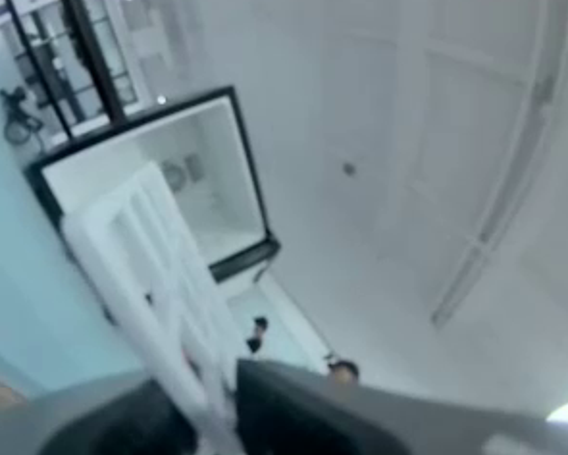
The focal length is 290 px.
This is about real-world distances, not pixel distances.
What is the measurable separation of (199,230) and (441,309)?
311.9 cm

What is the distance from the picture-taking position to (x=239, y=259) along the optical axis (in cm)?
72.4

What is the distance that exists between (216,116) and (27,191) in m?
0.446

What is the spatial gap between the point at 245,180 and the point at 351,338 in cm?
329.2

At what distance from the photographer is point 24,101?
16.92 inches

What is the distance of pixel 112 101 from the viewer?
33.19 inches

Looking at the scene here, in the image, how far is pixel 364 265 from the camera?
386.9cm

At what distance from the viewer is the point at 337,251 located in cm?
392.3

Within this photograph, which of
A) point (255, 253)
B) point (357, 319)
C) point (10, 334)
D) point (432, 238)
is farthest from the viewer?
point (357, 319)

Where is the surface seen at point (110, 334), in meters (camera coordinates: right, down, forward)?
(-0.404, 0.266, 0.592)

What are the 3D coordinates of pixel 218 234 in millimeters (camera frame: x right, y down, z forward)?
(-181, 20, 795)

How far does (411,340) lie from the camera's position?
3.345 meters

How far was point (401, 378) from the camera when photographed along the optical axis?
3118 mm

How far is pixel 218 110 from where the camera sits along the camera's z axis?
2.029ft

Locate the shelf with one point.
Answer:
(154, 286)

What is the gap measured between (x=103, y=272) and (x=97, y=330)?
1.993 feet

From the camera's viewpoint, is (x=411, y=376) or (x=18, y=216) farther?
(x=411, y=376)

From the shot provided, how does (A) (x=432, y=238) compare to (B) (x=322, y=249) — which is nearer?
(A) (x=432, y=238)

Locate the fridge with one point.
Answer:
(174, 180)
